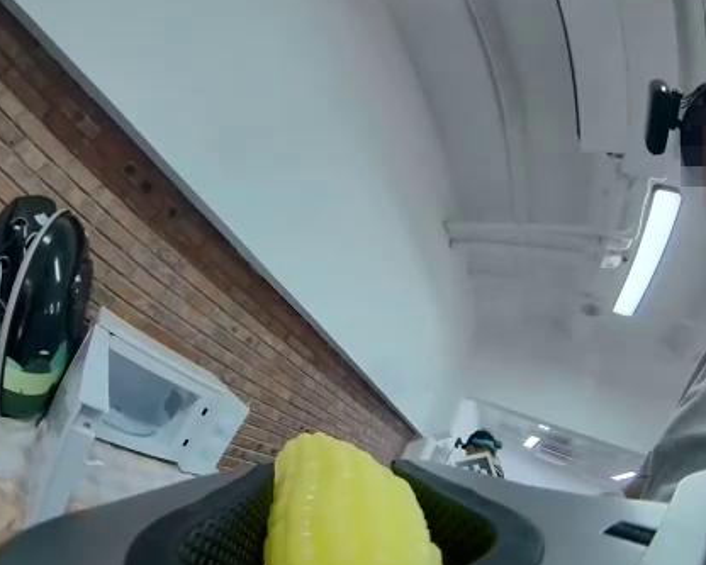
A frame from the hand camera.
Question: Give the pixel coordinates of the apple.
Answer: I'd need a view that shows the apple, and this one doesn't.

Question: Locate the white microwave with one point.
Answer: (150, 402)

